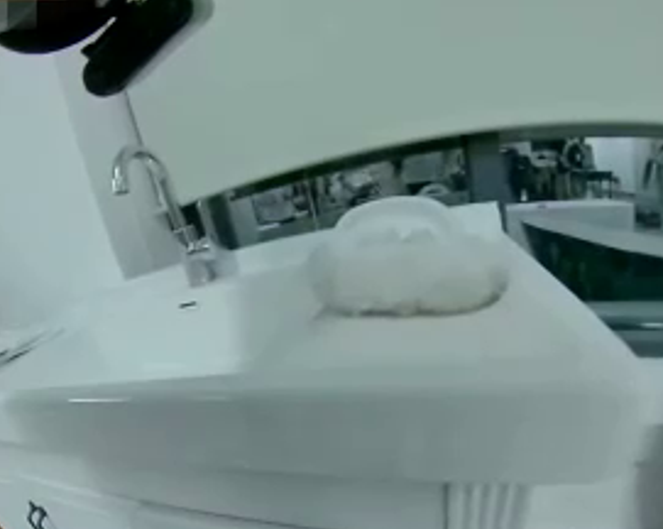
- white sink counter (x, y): column 309, row 375
